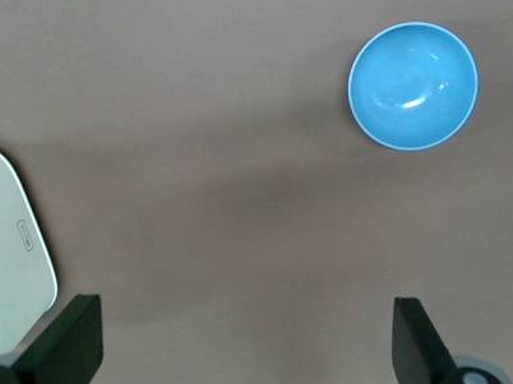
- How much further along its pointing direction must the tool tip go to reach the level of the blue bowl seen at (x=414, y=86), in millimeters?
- 394 mm more.
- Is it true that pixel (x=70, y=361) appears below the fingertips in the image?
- Yes.
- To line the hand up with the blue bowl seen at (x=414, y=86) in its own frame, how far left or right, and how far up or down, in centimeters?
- Shift 15.8 cm right and 6.8 cm up.
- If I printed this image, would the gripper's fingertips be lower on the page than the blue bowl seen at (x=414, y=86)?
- Yes.
